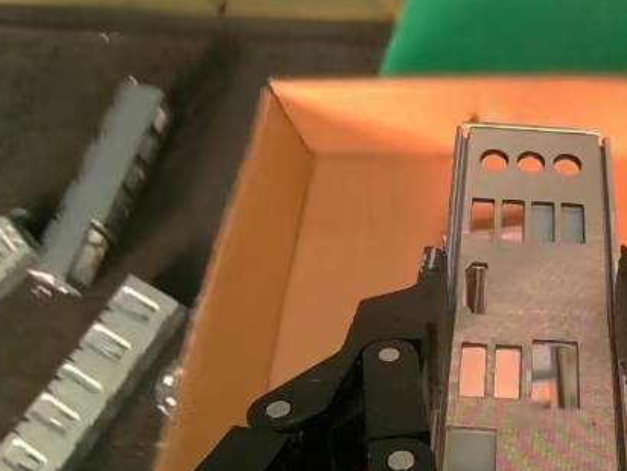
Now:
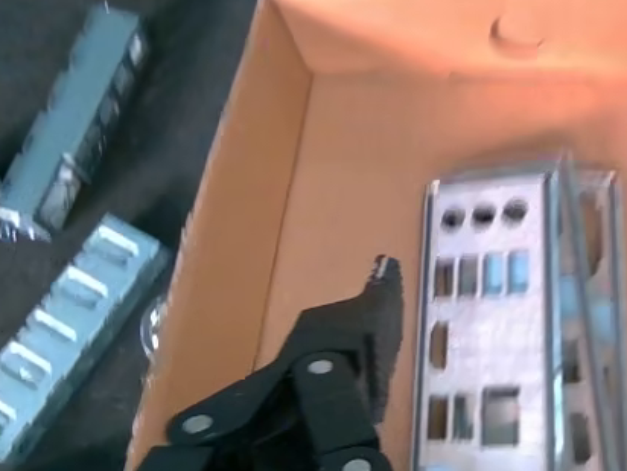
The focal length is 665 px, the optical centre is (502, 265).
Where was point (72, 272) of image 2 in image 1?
[98, 327]
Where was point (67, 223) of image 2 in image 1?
[96, 281]
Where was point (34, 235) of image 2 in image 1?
[65, 292]
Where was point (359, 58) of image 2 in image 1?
[355, 143]
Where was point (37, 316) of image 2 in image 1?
[66, 368]
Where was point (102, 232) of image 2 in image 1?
[126, 291]
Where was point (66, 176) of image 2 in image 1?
[94, 237]
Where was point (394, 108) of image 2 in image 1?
[386, 188]
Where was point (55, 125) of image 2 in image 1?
[86, 191]
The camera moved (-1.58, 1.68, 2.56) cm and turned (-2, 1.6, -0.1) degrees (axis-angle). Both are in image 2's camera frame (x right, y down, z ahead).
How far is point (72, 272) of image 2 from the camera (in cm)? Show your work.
Match in image 1: (98, 327)
Lens distortion: small
Without the rotation = (98, 327) rotated by (2, -1.6, 0.1) degrees = (73, 304)
Disparity in y = 304 - 272 = 32 px
Pixels from centre = 304 - 265 = 39 px
Depth = (focal length × move down - pixels from centre × move ahead) / disparity = (665 × 1.68 - 39 × 2.56) / 32 = (1117.2 - 99.84) / 32 = 1017.36 / 32 = 31.8 cm
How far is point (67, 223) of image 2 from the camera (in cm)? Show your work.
Match in image 1: (96, 281)
Lens distortion: small
Without the rotation = (96, 281) rotated by (2, -1.6, 0.1) degrees = (70, 257)
Disparity in y = 257 - 223 = 34 px
Pixels from centre = 257 - 265 = -8 px
Depth = (focal length × move down - pixels from centre × move ahead) / disparity = (665 × 1.68 - (-8) × 2.56) / 34 = (1117.2 - (-20.48)) / 34 = 1137.68 / 34 = 33.5 cm
